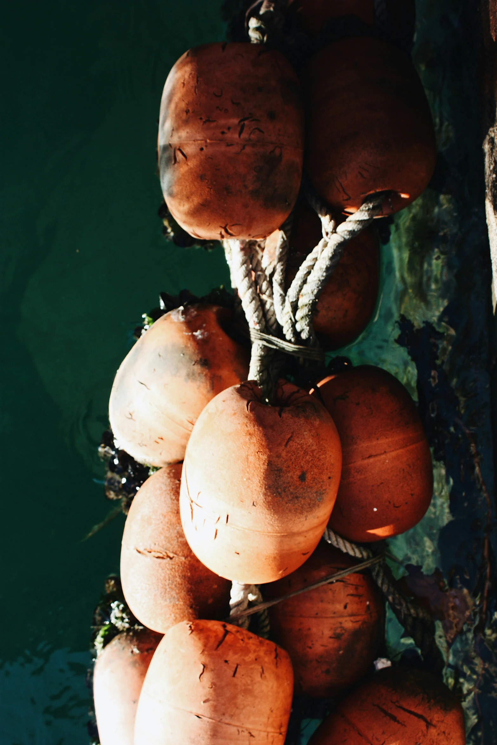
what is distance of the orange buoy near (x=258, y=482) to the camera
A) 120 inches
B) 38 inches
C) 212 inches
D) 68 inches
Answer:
B) 38 inches
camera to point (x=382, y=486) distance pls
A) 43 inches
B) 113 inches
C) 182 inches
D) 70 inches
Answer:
A) 43 inches
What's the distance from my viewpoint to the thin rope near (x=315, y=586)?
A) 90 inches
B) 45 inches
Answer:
B) 45 inches
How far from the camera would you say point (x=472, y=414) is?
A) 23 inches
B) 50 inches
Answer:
B) 50 inches
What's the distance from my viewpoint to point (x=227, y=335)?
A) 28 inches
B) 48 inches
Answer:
B) 48 inches
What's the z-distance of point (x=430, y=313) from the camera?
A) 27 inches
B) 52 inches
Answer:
B) 52 inches
